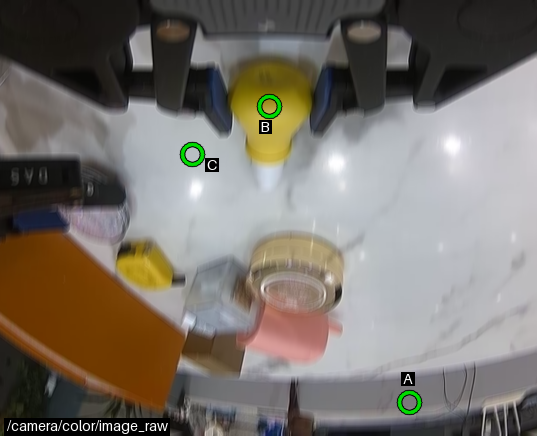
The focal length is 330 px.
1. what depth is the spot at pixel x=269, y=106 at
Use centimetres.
12.1 cm
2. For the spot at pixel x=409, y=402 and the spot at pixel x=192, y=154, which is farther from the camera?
the spot at pixel x=409, y=402
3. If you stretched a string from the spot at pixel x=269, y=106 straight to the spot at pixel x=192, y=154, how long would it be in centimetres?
9.1 cm
